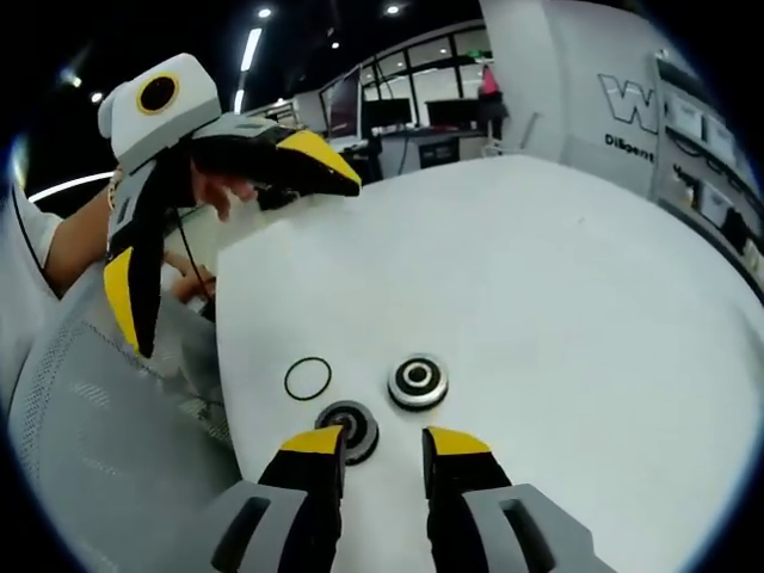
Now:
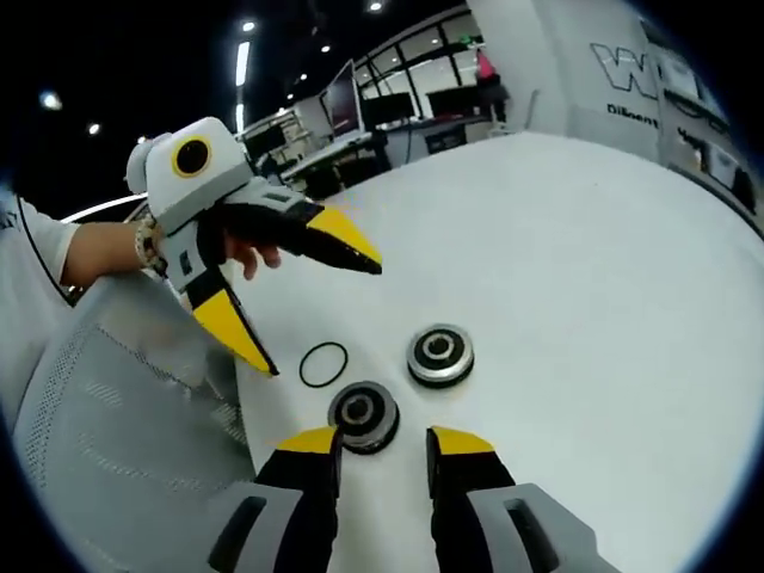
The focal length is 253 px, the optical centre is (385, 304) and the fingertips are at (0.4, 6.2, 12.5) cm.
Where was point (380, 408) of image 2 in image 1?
[362, 426]
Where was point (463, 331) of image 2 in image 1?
[440, 361]
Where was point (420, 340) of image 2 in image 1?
[401, 367]
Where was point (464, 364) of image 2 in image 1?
[441, 391]
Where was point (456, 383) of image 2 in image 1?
[433, 407]
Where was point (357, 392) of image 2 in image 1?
[341, 410]
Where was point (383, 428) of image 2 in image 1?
[365, 445]
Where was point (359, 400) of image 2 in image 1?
[344, 418]
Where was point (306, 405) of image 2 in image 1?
[292, 417]
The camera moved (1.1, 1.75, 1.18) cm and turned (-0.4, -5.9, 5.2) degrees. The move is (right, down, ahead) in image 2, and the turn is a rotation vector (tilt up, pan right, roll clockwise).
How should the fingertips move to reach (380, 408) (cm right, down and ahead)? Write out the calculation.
Match in image 1: (362, 426)
Lens distortion: small
Without the rotation = (362, 426) rotated by (0.4, 5.9, -5.2) degrees = (399, 424)
Shift in x = 399 - 380 = 19 px
Pixels from centre = 399 - 385 = 14 px
Depth = (focal length × move right - pixels from centre × move ahead) / shift = (253 × 1.1 - 14 × 1.18) / 19 = (278.3 - 16.52) / 19 = 261.78 / 19 = 13.8 cm
Right of the camera ≈ -0.3 cm
Down from the camera ≈ 6.1 cm
From the fingertips = (right, down, depth) - fingertips = (-0.3, 6.1, 13.8) - (0.4, 6.2, 12.5) = (-0.7, -0.1, 1.3) cm
Between the fingers? maybe
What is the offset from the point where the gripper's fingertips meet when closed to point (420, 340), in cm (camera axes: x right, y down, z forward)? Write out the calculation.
Match in image 1: (401, 367)
Lens distortion: small
Without the rotation = (401, 367) rotated by (0.4, 5.9, -5.2) degrees = (433, 363)
Shift in y = 363 - 340 = 23 px
Pixels from centre = 363 - 304 = 59 px
Depth = (focal length × move down - pixels from centre × move ahead) / shift = (253 × 1.75 - 59 × 1.18) / 23 = (442.75 - 69.62) / 23 = 373.13 / 23 = 16.2 cm
Right of the camera = (x - centre x) × depth / focal length = (420 - 385) × 16.2 / 253 = 2.2 cm
Down from the camera = (y - centre y) × depth / focal length = (340 - 304) × 16.2 / 253 = 2.3 cm
From the fingertips = (right, down, depth) - fingertips = (2.2, 2.3, 16.2) - (0.4, 6.2, 12.5) = (1.8, -3.9, 3.7) cm
Between the fingers? no
